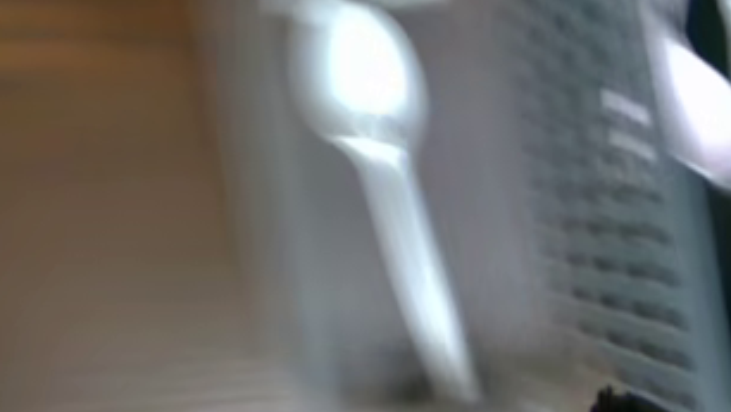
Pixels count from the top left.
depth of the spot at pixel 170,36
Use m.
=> Roughly 0.313 metres
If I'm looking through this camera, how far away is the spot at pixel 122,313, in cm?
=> Roughly 31.2 centimetres
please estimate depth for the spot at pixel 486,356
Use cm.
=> Roughly 34.4 centimetres
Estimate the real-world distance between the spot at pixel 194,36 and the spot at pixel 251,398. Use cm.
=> Roughly 15.3 centimetres
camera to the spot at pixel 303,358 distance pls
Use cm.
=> Roughly 32.9 centimetres
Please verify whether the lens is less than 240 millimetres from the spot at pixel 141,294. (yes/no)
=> No
